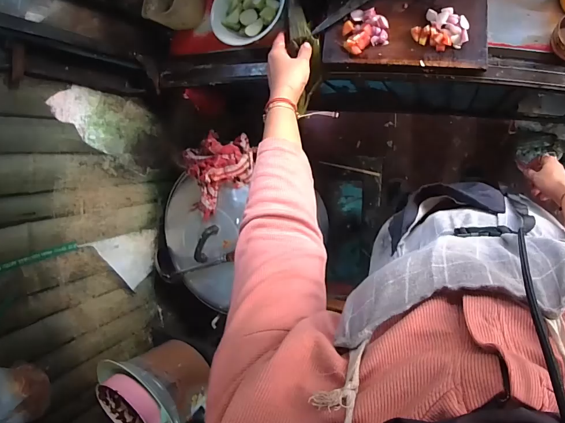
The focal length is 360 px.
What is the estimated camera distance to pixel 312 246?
1.282 ft

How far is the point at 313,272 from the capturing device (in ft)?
1.238

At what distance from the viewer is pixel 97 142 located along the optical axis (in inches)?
26.82

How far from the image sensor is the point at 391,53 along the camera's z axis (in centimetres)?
47.9

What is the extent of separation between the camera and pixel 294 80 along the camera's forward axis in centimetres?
47.9

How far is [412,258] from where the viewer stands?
0.931ft

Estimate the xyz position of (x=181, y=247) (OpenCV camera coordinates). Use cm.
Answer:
(-24.2, 8.8, 81.4)

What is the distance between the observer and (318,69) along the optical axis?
549 mm

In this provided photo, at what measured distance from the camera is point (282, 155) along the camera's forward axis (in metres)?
0.435

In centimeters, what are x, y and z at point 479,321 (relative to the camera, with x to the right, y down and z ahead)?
(11.8, 7.3, 19.0)

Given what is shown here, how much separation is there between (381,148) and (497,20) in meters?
0.897

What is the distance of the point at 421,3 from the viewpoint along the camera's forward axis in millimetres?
448

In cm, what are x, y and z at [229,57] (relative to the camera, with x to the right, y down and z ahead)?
(-12.5, -31.2, 68.7)
